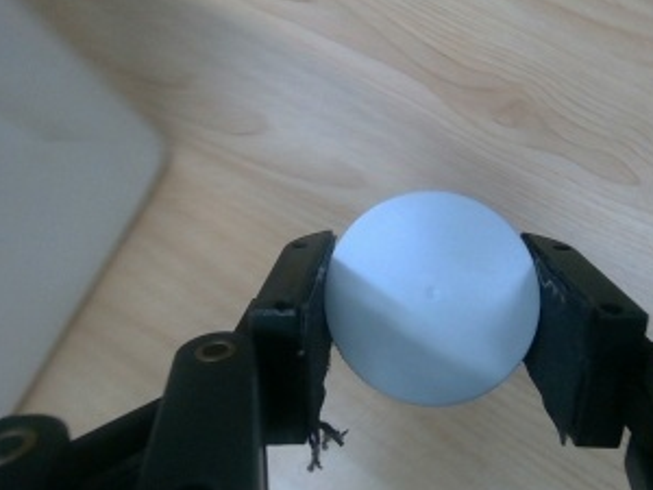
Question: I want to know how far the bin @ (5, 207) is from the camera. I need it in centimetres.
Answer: ~22.0 cm

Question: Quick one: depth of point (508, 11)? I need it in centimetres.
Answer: ~20.2 cm

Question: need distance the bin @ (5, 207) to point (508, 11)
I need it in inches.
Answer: ~9.3 in

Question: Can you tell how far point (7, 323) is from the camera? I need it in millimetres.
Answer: ~208 mm

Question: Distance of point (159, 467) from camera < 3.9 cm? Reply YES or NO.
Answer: NO

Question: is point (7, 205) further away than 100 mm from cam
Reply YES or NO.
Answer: YES

